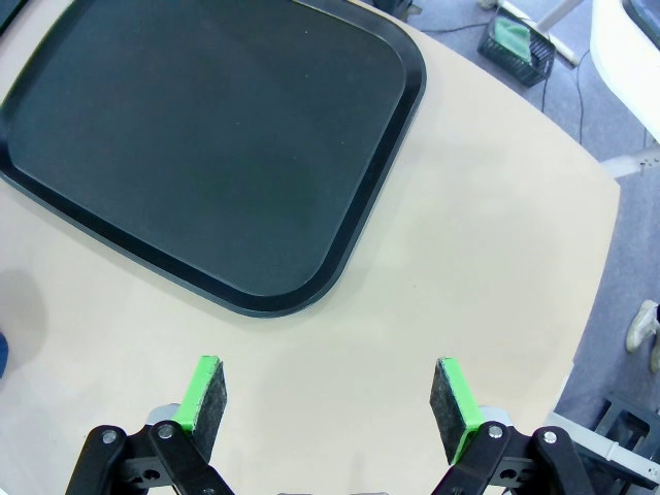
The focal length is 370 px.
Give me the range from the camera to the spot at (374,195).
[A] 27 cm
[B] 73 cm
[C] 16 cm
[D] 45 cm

A

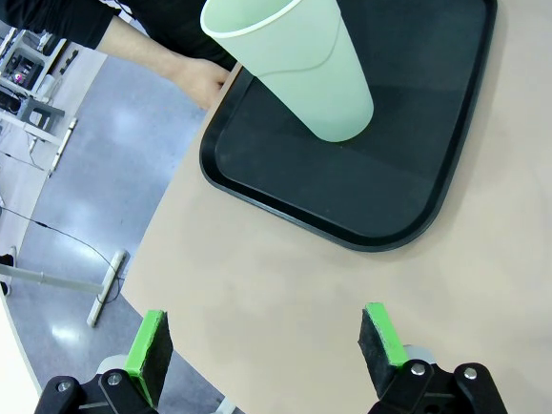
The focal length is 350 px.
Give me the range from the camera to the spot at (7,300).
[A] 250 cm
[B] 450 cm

A

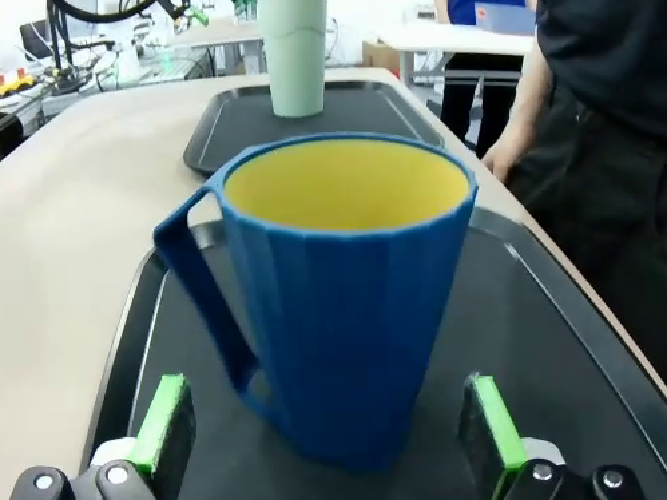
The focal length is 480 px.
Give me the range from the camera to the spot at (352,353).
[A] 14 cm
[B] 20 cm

A

